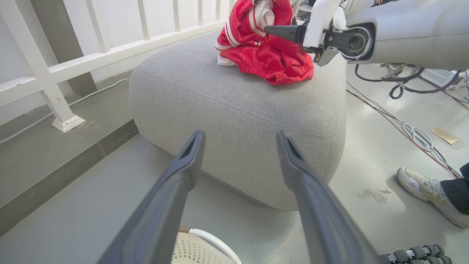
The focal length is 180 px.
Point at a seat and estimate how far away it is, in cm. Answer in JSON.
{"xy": [237, 102], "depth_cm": 35.8}
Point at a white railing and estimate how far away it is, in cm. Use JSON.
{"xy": [47, 73], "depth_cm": 46.7}
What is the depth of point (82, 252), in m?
0.39
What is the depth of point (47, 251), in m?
0.38
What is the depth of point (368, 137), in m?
0.86
